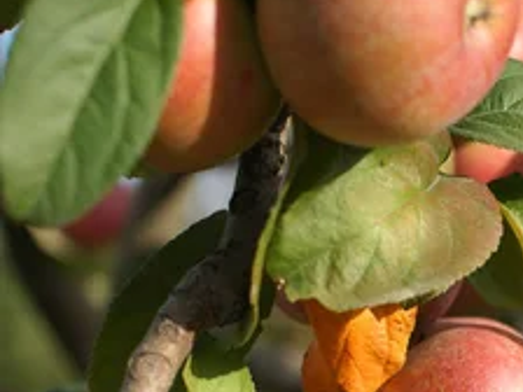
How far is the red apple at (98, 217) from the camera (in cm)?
198.5
